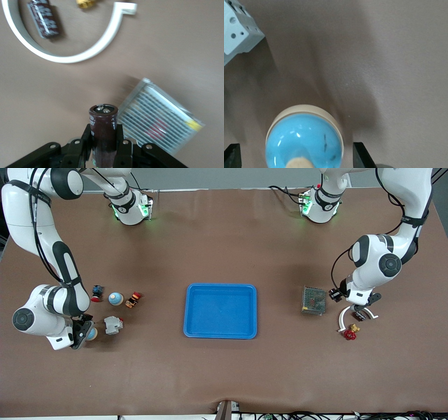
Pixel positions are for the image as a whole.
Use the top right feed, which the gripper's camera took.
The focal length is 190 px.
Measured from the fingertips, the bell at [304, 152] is 4.0 centimeters away.
